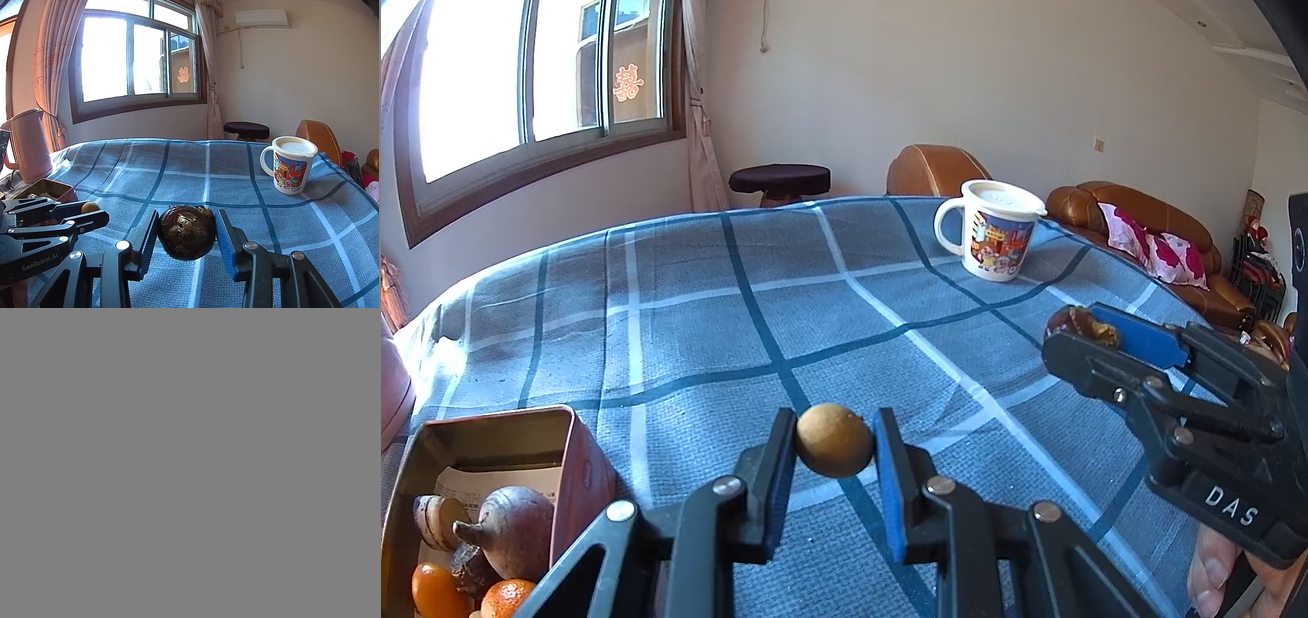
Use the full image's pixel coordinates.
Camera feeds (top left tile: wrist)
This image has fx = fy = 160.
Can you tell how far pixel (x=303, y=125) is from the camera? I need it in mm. 1171 millimeters
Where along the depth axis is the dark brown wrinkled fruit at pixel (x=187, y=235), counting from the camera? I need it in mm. 96 millimeters
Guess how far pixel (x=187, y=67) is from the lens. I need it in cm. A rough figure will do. 211 centimeters
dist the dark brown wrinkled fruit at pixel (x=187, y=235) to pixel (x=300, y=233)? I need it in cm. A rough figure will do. 20 centimeters
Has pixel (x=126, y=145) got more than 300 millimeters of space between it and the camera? yep
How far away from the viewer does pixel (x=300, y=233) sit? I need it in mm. 182 millimeters
